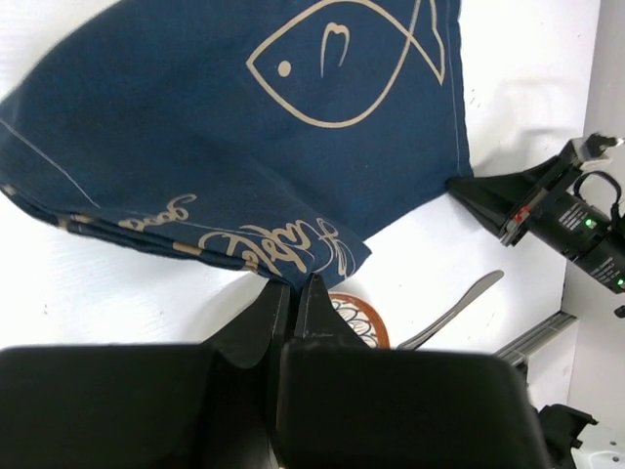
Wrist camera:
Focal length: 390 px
The point at (170, 72) and the point at (387, 238): which of them is farther from the lens? Answer in a sentence. The point at (387, 238) is the farther one.
The point at (64, 271) and the point at (442, 15): which of them is farther from the lens? Answer in a sentence. The point at (442, 15) is the farther one.
The point at (92, 32) and the cloth at (226, 128): which of them is farther from the lens? Answer in a sentence. The cloth at (226, 128) is the farther one.
The point at (440, 157) and the point at (70, 179): which of them is farther from the lens? Answer in a sentence. The point at (440, 157) is the farther one.
